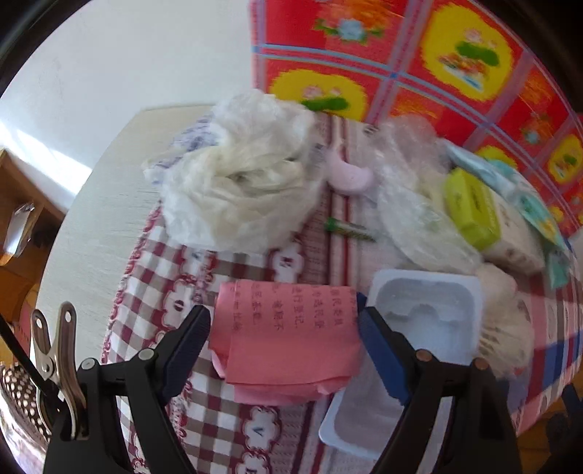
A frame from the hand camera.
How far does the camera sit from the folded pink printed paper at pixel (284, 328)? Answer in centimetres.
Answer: 10.2 cm.
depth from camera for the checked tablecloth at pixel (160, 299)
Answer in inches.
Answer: 5.5 in.
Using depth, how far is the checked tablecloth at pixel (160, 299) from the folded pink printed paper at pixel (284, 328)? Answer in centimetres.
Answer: 9.6 cm.
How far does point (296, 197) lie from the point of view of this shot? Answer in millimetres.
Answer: 147 mm.
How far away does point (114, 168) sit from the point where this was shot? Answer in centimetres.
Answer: 19.4 cm.
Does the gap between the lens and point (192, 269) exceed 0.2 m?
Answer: No.
